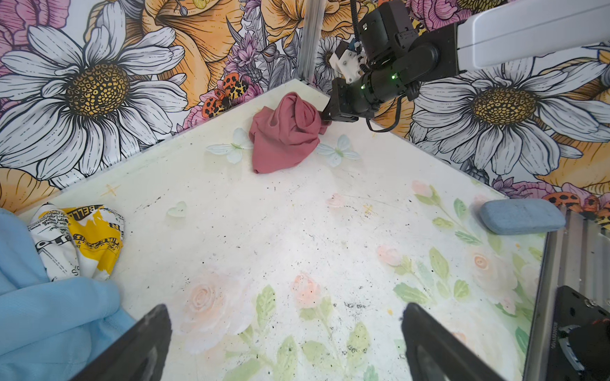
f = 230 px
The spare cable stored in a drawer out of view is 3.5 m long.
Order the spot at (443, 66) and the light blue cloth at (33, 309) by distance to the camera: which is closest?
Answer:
the light blue cloth at (33, 309)
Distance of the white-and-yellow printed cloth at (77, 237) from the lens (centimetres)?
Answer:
It's 29.7cm away.
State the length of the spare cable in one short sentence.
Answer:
The spare cable is 3.5 m long.
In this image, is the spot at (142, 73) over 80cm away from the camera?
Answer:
no
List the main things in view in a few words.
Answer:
Robot arm, several cloths, blue-grey block, floral table, flowery backdrop
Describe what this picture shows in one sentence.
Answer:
A robot arm reaches over a flower-patterned table towards a crumpled cloth, with more cloths to the left and a bold floral backdrop behind.
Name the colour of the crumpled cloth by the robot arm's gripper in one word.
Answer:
Red
